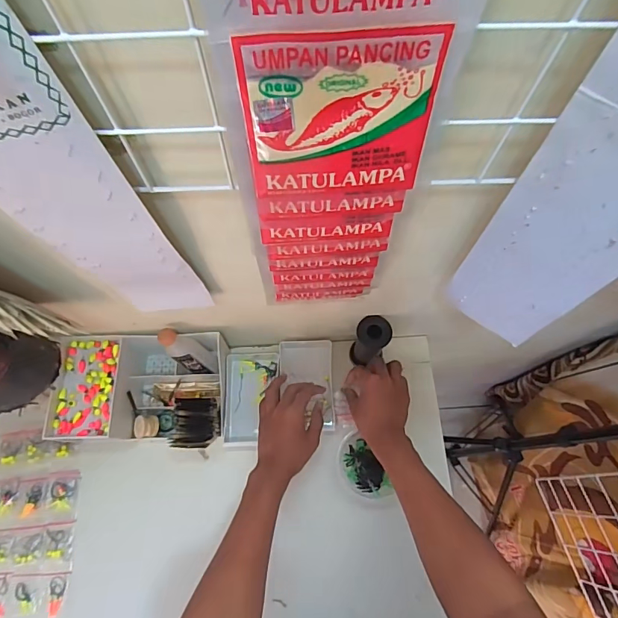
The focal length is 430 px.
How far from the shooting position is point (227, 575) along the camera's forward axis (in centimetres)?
40.8

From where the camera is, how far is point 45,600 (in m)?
0.584

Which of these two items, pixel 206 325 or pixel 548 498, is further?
pixel 548 498

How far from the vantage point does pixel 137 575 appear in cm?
61.5

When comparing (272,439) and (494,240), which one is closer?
(494,240)

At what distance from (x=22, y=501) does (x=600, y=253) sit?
2.534 feet

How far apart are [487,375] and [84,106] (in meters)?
1.136

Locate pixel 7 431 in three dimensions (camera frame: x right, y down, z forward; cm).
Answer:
(-45.3, 18.3, 64.0)

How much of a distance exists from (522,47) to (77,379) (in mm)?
630

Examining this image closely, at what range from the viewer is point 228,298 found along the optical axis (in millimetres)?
526

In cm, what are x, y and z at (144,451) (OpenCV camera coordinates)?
(-25.0, 21.6, 64.8)

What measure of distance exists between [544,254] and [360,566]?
515 millimetres

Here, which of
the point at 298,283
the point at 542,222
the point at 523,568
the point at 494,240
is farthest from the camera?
the point at 523,568

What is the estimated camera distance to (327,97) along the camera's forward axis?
0.703 feet

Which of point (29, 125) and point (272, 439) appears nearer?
point (29, 125)

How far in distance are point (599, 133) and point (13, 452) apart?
788mm

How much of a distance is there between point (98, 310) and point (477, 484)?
1.135 m

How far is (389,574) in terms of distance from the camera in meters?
0.611

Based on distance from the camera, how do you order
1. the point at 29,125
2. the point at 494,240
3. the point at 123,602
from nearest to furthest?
1. the point at 29,125
2. the point at 494,240
3. the point at 123,602

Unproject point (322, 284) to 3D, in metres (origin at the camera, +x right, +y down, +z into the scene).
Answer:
(0.014, -0.025, 0.441)

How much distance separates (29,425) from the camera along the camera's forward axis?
64.8 centimetres

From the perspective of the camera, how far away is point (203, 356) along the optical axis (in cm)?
62.9

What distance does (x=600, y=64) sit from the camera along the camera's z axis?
21.5 centimetres
